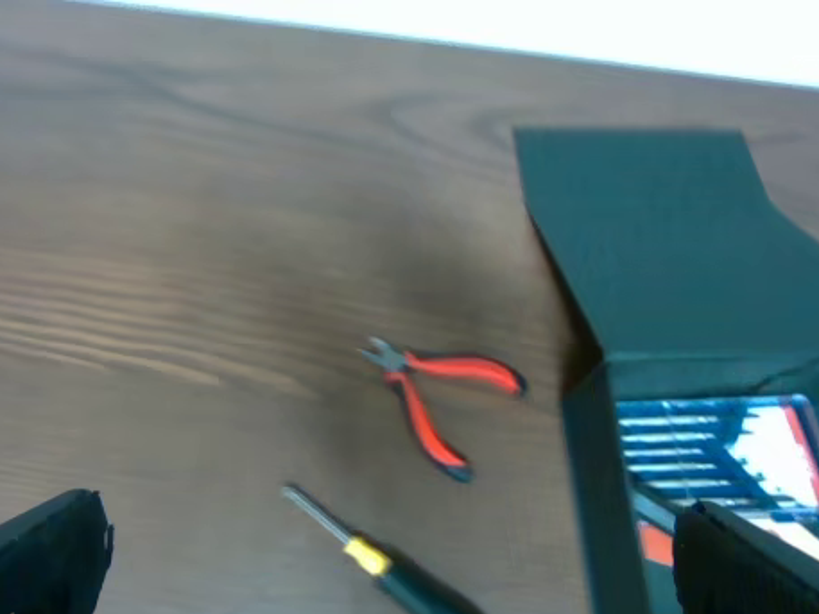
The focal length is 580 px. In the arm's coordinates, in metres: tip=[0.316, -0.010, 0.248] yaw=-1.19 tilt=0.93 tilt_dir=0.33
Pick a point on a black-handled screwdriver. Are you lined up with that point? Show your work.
Black-handled screwdriver: at (436, 605)
Spot straight below the gripper: (360, 590)
Offset right in the picture: about 0.041 m
Offset up in the picture: about -0.009 m
Picture right, in the arm's axes = (cos(yaw), sin(yaw)) = (cos(-1.19), sin(-1.19)) = (0.372, -0.928)
Picture up, in the arm's axes = (-sin(yaw), cos(yaw)) = (0.928, 0.372)
Move = offset right * picture right + offset up * picture up = 0.041 * (0.372, -0.928) + (-0.009) * (0.928, 0.372) = (0.007, -0.041) m
Goal = tip + move = (0.316, -0.010) + (0.007, -0.041) = (0.323, -0.051) m
Distance to move = sqrt(0.007^2 + (-0.041)^2) = 0.042 m
Lined up (within 0.02 m)? 0.042 >= 0.02, so no
